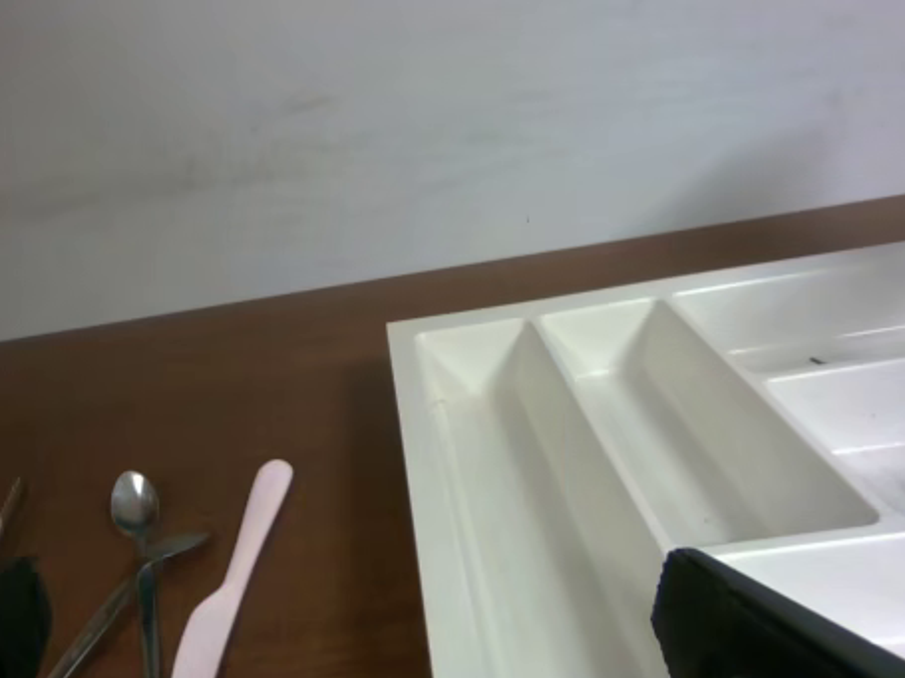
Operator: Which way does the pink knife at (205, 635) travel if it's shoved outward, away from the photo's middle, right or left?
Robot: left
Operator: Which direction, left or right, would you tug the pink knife at (205, 635) to get it nearer the middle of the image?
Robot: right
Operator: Would the spoon at (136, 500) be in the half of this photo touching the neighbouring image if the neighbour went on the left?
Robot: yes
Operator: If you covered the left half of this photo with your hand, would most of the spoon at (136, 500) still be visible?
Robot: no
